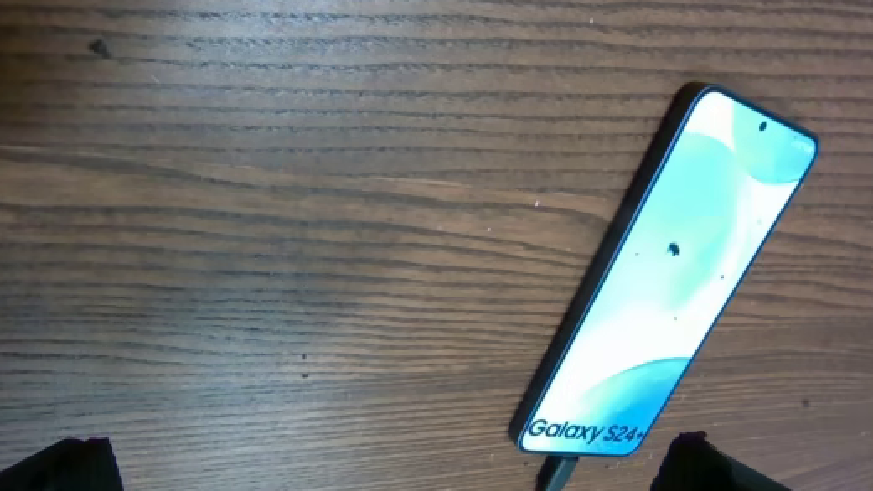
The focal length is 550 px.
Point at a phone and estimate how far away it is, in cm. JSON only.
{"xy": [728, 158], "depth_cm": 19.7}
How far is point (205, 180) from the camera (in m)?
0.147
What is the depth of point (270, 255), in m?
0.163
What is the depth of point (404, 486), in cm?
22.8
